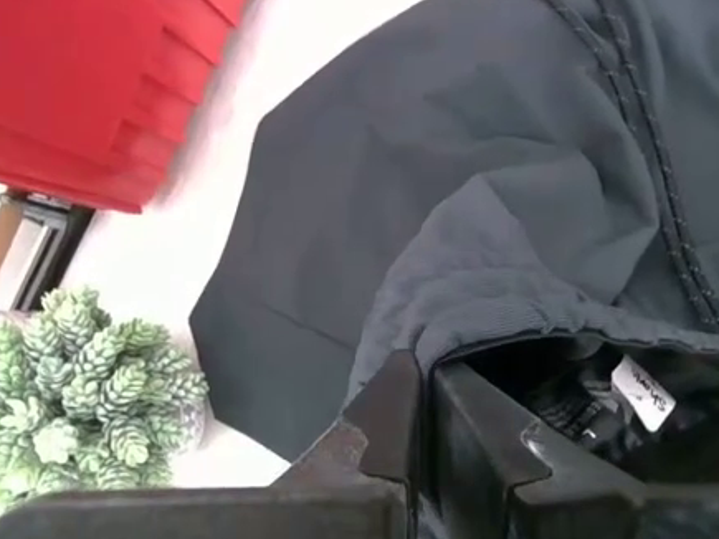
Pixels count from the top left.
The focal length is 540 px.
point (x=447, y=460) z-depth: 0.084 m
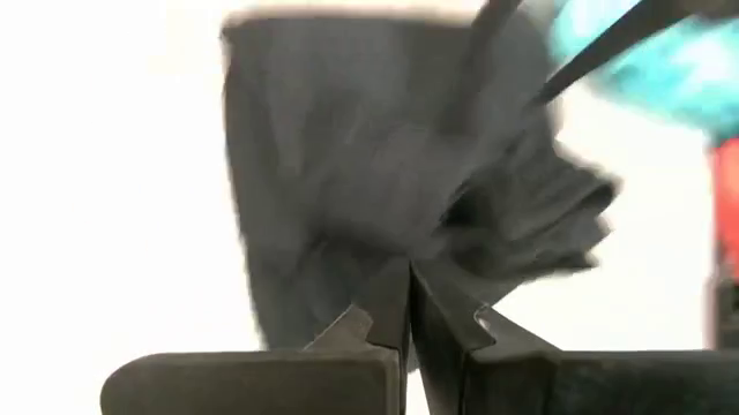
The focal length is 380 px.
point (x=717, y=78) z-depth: 0.347 m
